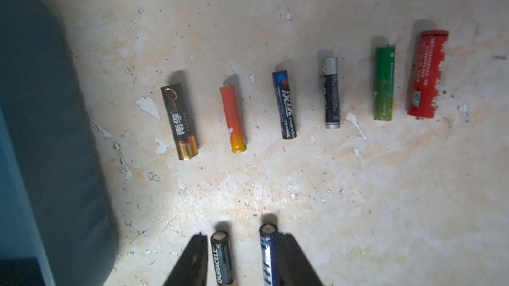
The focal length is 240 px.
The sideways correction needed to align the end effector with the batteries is 3cm right.
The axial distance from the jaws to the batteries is 8cm.
